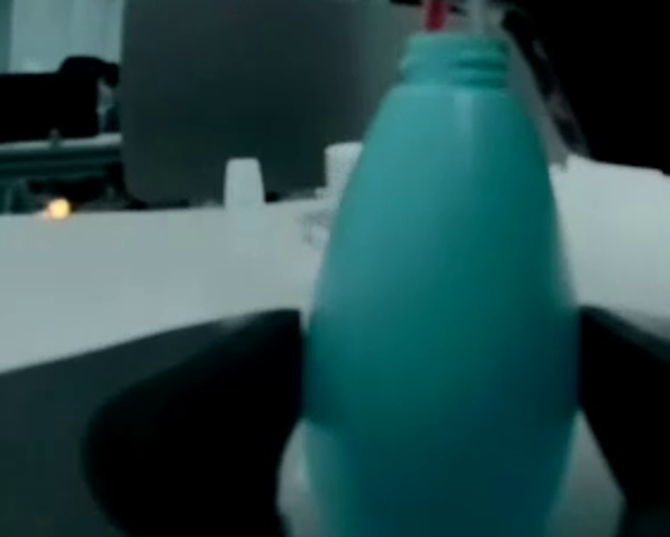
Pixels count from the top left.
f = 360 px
Prompt: Okay, the point at (345, 81) versus the teal plastic spray bottle seen at (443, 241): which one's closer to the camera?
Response: the teal plastic spray bottle seen at (443, 241)

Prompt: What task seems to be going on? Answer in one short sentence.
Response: The gripper seems to be grasping or holding a teal bottle.

Prompt: How far is the teal plastic spray bottle seen at (443, 241) from the point at (471, 314) in cm?
Response: 1.4 centimeters

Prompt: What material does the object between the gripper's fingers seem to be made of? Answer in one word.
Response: plastic

Prompt: Pick the nearer of the point at (269, 286) and the point at (264, 131).
Response: the point at (269, 286)

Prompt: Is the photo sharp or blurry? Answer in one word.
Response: blurry

Prompt: Tell me how far into the scene the point at (248, 276) sits, measured from the camera. Give it in cm.
Response: 28.0 centimeters

